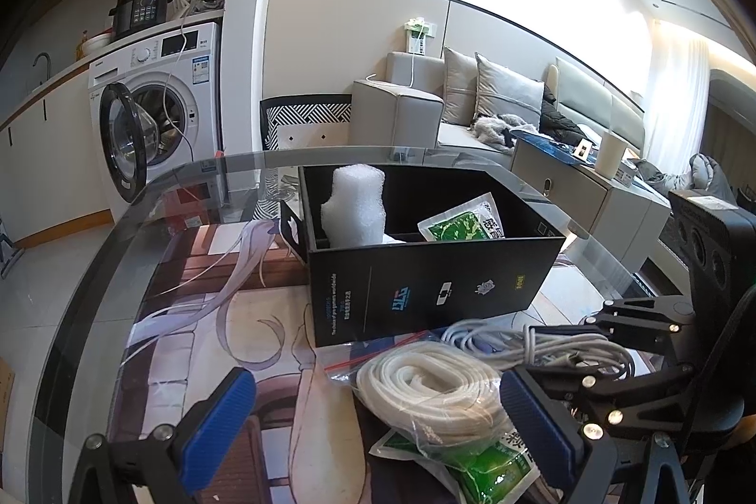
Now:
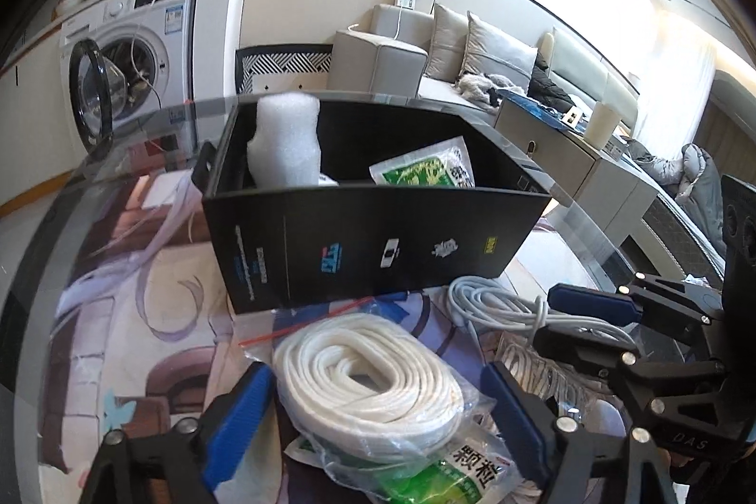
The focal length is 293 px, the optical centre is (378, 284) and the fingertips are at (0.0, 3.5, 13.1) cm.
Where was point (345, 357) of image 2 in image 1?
[416, 374]
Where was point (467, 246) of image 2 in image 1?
[502, 284]
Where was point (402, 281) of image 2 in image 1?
[450, 317]
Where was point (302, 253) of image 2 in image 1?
[378, 295]
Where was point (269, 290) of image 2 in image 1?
[348, 326]
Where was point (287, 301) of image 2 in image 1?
[361, 335]
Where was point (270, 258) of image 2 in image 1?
[353, 300]
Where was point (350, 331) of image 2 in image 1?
[419, 353]
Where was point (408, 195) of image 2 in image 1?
[458, 247]
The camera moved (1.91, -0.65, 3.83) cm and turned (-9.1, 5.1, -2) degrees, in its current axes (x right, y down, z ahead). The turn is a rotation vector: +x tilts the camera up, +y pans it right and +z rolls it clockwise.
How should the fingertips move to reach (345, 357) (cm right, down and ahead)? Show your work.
Same point in image 1: (416, 374)
Lens distortion: small
Corrected for the turn = (416, 374) rotated by (9.1, -5.1, 2) degrees = (387, 325)
Parallax in x = 387 - 345 = 42 px
Pixels from centre = 387 - 378 = 9 px
Depth = (focal length · move right - pixels from centre · move ahead) / parallax = (293 · 1.91 - 9 · 3.83) / 42 = (559.63 - 34.47) / 42 = 525.16 / 42 = 12.5 cm
Right of the camera = (x - centre x) · depth / focal length = (345 - 378) · 12.5 / 293 = -1.4 cm
Down from the camera = (y - centre y) · depth / focal length = (357 - 284) · 12.5 / 293 = 3.1 cm
Offset = (right, down, depth) - fingertips = (-1.4, 3.1, 12.5) - (0.0, 3.5, 13.1) = (-1.4, -0.4, -0.6) cm
Between the fingers? yes
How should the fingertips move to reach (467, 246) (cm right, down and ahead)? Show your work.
Same point in image 1: (502, 284)
Lens distortion: small
Corrected for the turn = (502, 284) rotated by (9.1, -5.1, 2) degrees = (474, 242)
Parallax in x = 474 - 467 = 7 px, too small to triangulate
Estimated depth ≈ 15.7 cm
Right of the camera ≈ 5.0 cm
Down from the camera ≈ -2.1 cm
Offset = (right, down, depth) - fingertips = (5.0, -2.1, 15.7) - (0.0, 3.5, 13.1) = (5.0, -5.6, 2.6) cm
Between the fingers? no
